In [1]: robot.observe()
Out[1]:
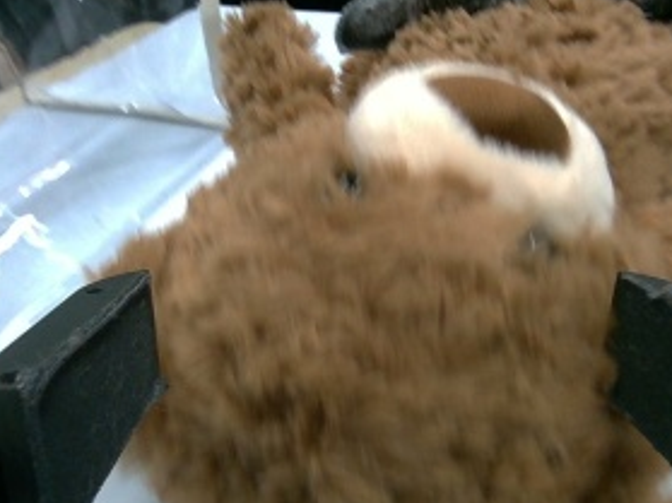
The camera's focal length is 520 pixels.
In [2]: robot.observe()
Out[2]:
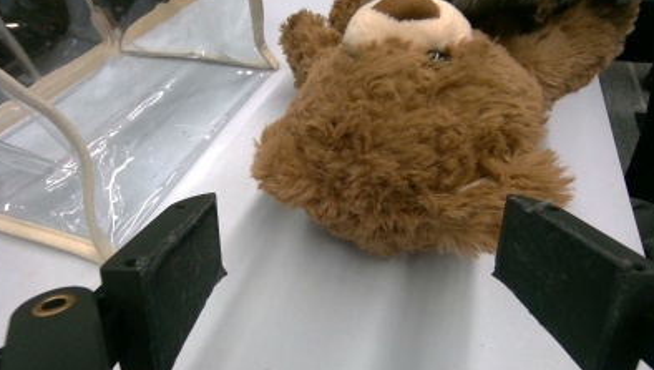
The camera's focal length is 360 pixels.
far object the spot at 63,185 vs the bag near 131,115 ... the bag near 131,115
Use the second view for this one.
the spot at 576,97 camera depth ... 30.8 cm
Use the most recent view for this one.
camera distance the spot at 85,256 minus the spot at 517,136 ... 7.6 cm
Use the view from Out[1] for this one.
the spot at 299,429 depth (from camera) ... 8.6 cm
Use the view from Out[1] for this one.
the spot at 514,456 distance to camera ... 8.4 cm
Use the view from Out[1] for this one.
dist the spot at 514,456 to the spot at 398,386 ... 2.2 cm
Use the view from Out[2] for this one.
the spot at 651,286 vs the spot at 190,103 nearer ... the spot at 651,286
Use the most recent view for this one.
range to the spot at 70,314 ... 5.8 cm
